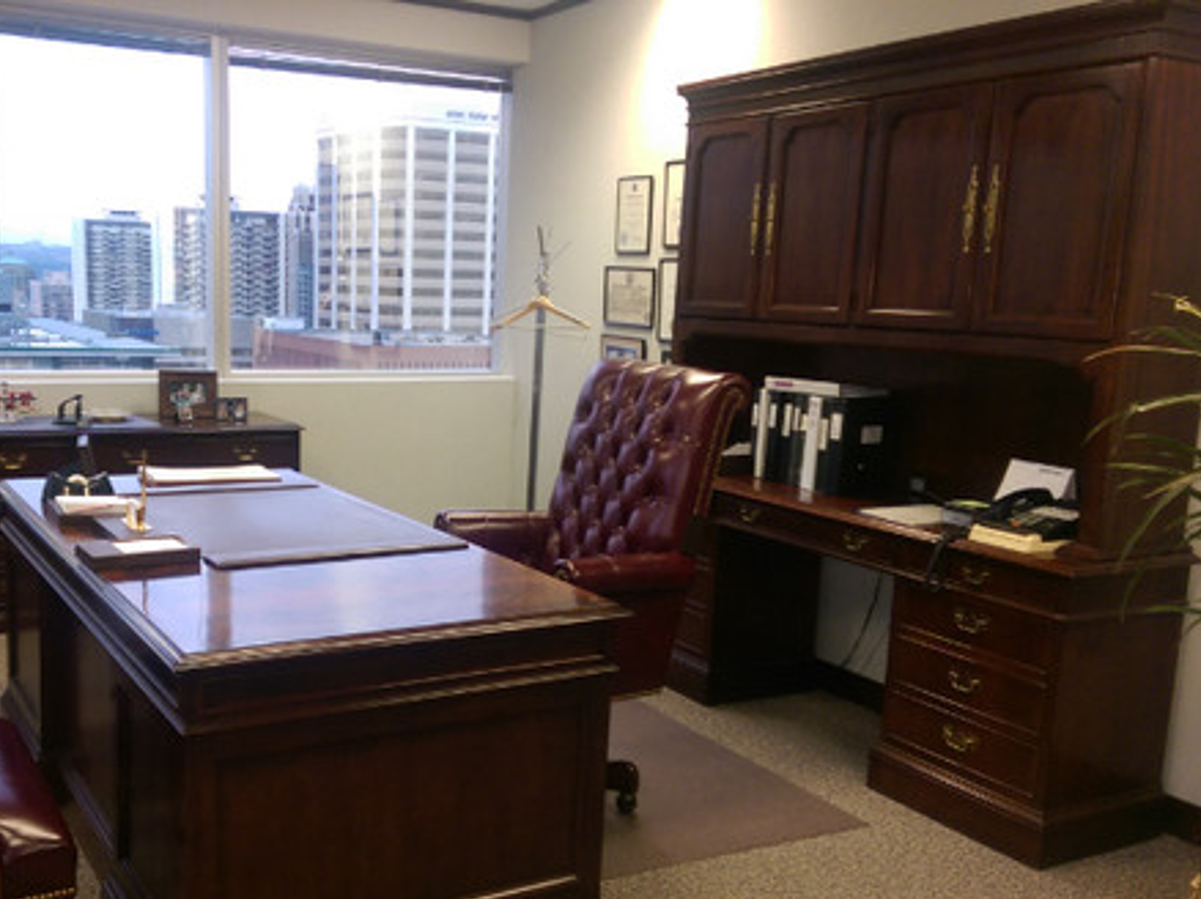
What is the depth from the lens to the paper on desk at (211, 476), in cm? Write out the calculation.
Edge pixels: (140, 477), (280, 473)
Physical span parallel to the image plane ~ 41.5 cm
Span in pixels = sqrt((280 - 140)**2 + (477 - 473)**2) = 140 px
Focal length ~ 1210 px
Distance = focal length * physical span / span in pixels = 1210 * 41.5 / 140 = 358.7 cm
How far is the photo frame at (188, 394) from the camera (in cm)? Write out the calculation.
Edge pixels: (158, 395), (218, 396)
Physical span parallel to the image plane ~ 26.4 cm
Span in pixels = sqrt((218 - 158)**2 + (396 - 395)**2) = 60 px
Distance = focal length * physical span / span in pixels = 1210 * 26.4 / 60 = 532.4 cm
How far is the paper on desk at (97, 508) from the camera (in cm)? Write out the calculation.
Edge pixels: (49, 505), (133, 506)
Physical span parallel to the image plane ~ 20.6 cm
Span in pixels = sqrt((133 - 49)**2 + (506 - 505)**2) = 84 px
Distance = focal length * physical span / span in pixels = 1210 * 20.6 / 84 = 296.7 cm
